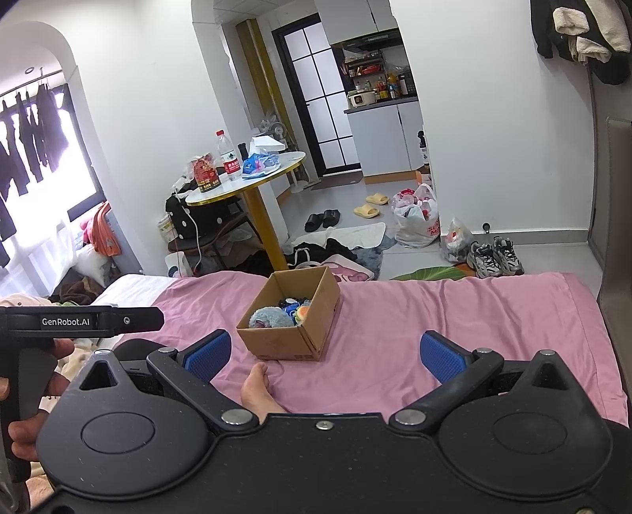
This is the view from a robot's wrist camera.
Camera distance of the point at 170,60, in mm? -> 1340
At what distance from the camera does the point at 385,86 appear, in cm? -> 240.4
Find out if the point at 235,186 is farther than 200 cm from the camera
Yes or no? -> no
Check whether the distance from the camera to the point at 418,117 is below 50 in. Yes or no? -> no
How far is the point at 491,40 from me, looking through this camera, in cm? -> 85.9
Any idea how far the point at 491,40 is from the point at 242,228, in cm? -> 181.1
